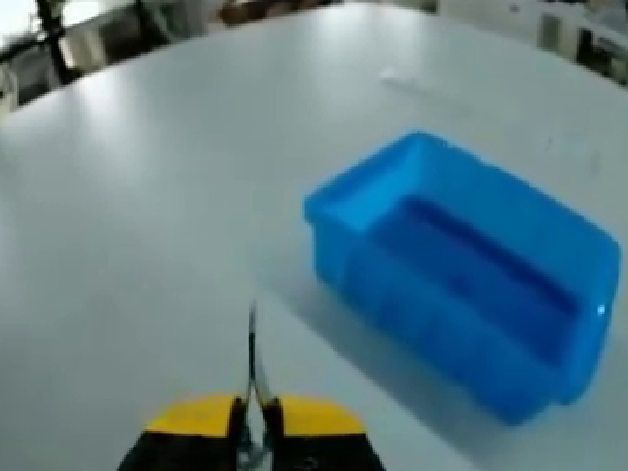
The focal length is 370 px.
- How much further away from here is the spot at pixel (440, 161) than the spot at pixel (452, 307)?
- 0.094 m.
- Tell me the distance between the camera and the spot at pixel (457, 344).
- 0.162 m.
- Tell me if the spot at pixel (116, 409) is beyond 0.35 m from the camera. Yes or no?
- No.
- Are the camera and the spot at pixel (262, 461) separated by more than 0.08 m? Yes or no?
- Yes.
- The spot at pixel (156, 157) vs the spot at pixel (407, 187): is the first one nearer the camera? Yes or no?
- No.
